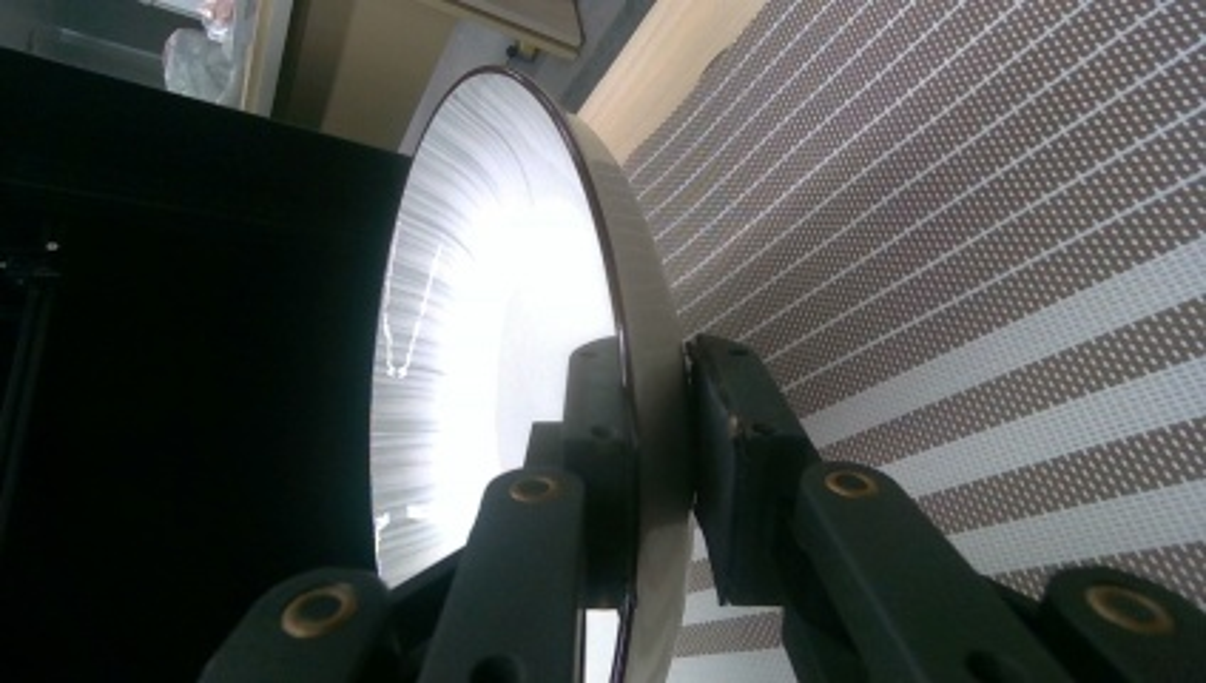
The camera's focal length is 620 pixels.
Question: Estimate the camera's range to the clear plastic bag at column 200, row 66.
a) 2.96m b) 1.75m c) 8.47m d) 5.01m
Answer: b

